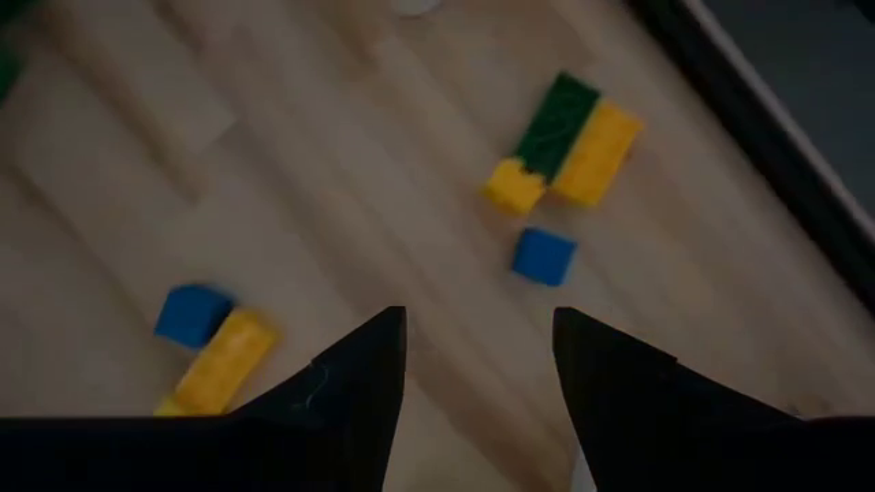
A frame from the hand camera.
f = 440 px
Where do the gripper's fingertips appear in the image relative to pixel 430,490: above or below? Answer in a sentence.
The gripper's fingertips appear above pixel 430,490 in the image.
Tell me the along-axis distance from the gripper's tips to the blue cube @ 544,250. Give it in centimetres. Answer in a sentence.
To be level with the blue cube @ 544,250, the gripper must still advance 15.9 centimetres.
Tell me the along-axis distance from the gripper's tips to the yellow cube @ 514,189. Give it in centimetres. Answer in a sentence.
To be level with the yellow cube @ 514,189, the gripper must still advance 16.9 centimetres.
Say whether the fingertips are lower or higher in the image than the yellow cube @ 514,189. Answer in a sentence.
The fingertips are lower in the image.
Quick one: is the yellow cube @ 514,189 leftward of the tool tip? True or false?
False
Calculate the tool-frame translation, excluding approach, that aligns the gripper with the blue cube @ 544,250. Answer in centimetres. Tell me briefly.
It's 5.3 centimetres to the right and 4.1 centimetres down.
